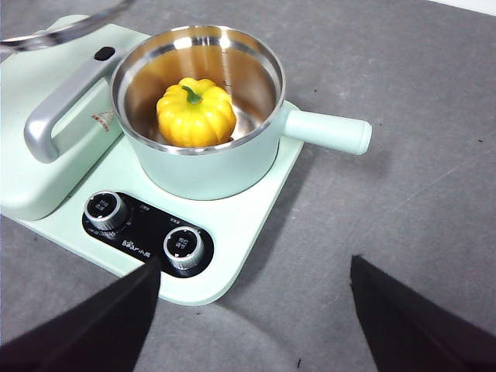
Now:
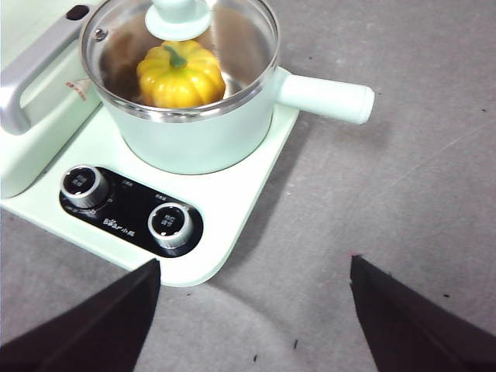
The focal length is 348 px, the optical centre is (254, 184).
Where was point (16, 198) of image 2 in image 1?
[42, 220]
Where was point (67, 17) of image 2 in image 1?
[94, 58]
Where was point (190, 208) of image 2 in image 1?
[202, 231]
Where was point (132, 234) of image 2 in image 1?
[148, 255]
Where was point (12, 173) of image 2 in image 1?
[40, 197]
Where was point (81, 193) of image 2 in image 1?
[103, 217]
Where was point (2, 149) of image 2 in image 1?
[33, 176]
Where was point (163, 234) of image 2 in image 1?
[177, 255]
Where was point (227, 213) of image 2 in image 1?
[236, 236]
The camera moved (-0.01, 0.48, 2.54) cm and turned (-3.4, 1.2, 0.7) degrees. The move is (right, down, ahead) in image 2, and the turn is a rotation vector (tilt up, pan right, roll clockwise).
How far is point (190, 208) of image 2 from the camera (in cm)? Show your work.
In image 1: (202, 231)
Lens distortion: small
With the camera's turn undone = (202, 231) rotated by (3.4, -1.2, -0.7) degrees = (195, 211)
Disparity in x = 195 − 190 = 5 px, too small to triangulate
Estimated depth ≈ 30.5 cm
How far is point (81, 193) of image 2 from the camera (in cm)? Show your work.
In image 1: (103, 217)
Lens distortion: small
With the camera's turn undone = (103, 217) rotated by (3.4, -1.2, -0.7) degrees = (95, 198)
Disparity in x = 95 − 81 = 14 px
Pixels from centre = 95 − 254 = -159 px
Depth = (focal length × move right − pixels from centre × move ahead) ÷ disparity = (348 × (-0.01) − (-159) × 2.54) ÷ 14 = (-3.48 − (-403.86)) ÷ 14 = 400.38 ÷ 14 = 28.6 cm
